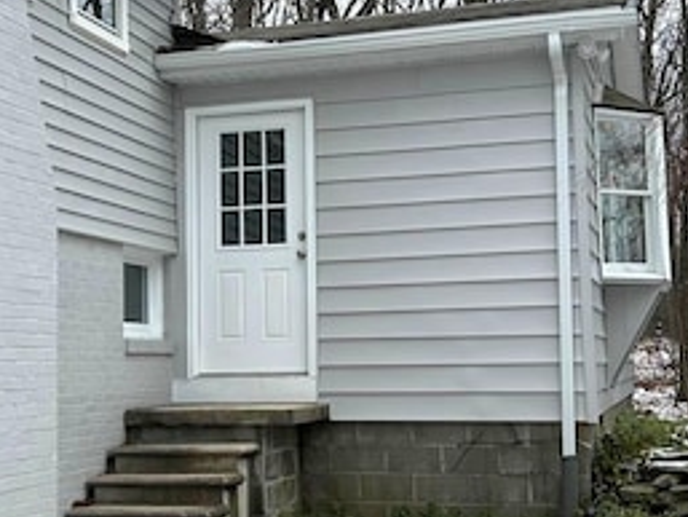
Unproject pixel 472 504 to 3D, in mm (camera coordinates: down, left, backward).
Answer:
(1724, -888, -8491)

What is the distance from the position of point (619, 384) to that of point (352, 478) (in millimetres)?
4004

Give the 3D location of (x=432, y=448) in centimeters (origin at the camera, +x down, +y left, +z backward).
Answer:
(136, -62, -865)

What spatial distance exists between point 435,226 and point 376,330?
869 millimetres

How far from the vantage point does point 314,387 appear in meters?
8.83

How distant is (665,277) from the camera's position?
9.65m

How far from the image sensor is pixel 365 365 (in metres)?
8.79

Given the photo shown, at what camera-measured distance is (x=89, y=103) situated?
7824mm

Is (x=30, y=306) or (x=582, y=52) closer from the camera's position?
(x=30, y=306)

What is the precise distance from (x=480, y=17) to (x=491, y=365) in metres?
2.44

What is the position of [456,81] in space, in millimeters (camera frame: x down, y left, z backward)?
(-1266, -795, -8699)

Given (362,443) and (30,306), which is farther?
(362,443)

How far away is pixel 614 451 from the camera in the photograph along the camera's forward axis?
32.7 ft

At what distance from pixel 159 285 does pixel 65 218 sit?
5.98ft

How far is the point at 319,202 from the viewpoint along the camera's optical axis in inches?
352

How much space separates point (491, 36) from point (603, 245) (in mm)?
2356

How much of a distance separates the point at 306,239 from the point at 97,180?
178cm

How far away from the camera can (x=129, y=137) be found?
27.6 ft

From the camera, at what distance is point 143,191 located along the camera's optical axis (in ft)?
28.1

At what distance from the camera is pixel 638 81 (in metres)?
11.2

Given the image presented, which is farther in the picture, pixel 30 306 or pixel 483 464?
pixel 483 464
